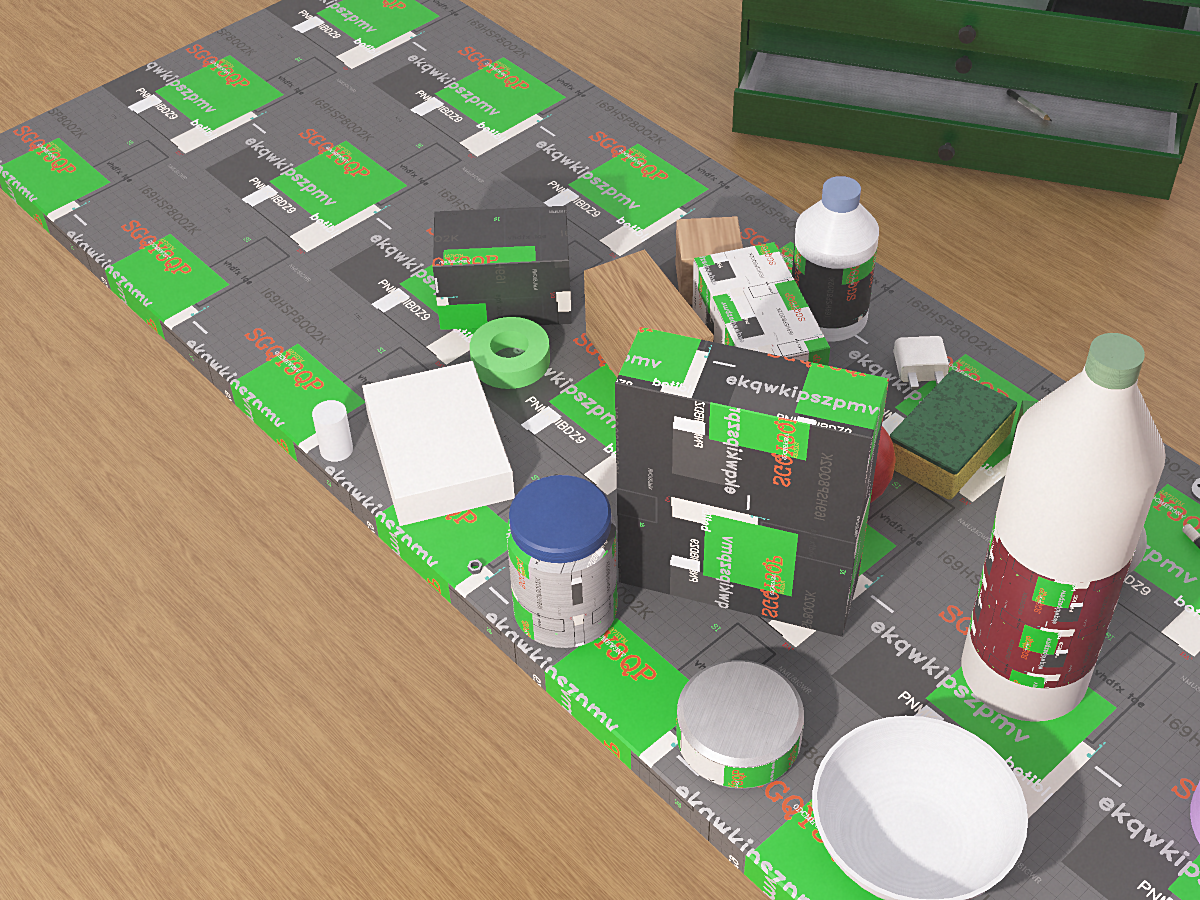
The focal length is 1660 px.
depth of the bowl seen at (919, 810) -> About 1.09 m
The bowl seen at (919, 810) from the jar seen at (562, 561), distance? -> About 0.29 m
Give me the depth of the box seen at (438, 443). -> About 1.28 m
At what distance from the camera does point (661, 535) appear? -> About 1.17 m
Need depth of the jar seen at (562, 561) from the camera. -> About 1.12 m
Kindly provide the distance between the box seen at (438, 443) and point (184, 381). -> About 1.33 m
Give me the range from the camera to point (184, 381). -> About 2.51 m
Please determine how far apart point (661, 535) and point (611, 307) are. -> About 0.23 m
